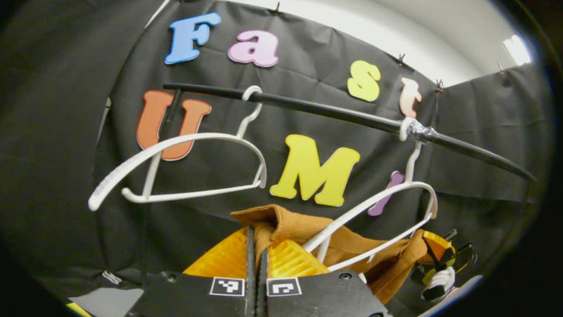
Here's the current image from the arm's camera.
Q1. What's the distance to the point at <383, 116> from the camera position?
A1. The depth is 777 millimeters.

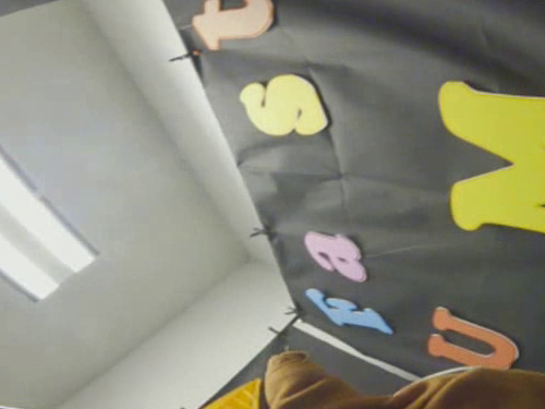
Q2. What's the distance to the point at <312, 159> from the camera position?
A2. The depth is 731 millimeters.

